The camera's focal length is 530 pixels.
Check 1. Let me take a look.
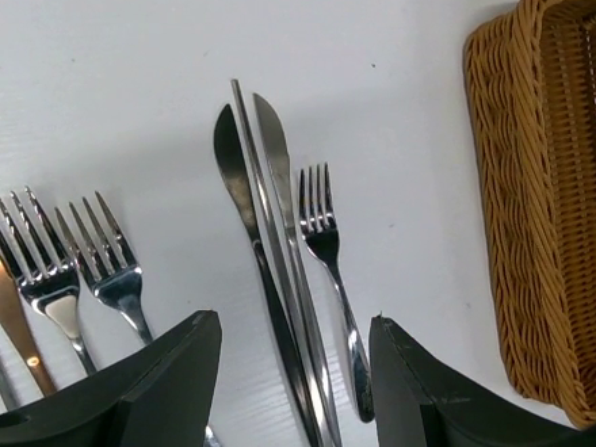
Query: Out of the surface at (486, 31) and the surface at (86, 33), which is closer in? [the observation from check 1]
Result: the surface at (86, 33)
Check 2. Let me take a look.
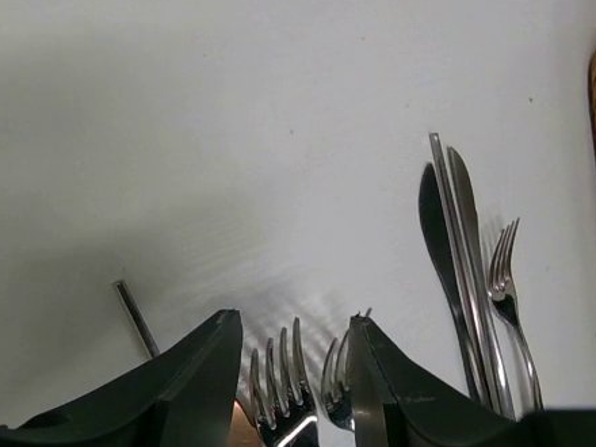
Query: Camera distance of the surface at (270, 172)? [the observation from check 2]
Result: The camera is 7.5 inches from the surface at (270, 172).
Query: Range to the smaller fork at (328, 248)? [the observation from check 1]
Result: It's roughly 12.5 inches from the lens.
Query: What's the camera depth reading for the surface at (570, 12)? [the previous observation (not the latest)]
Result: Looks like 14.5 inches.
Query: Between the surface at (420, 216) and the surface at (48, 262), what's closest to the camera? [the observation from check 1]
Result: The surface at (48, 262) is nearer the lens.
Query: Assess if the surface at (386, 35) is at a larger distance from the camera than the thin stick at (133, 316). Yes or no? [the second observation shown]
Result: Yes
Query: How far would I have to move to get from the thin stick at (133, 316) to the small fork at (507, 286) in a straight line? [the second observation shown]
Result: That's roughly 8.0 inches.
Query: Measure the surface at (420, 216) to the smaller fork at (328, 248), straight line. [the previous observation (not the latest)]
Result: I get 2.9 inches.
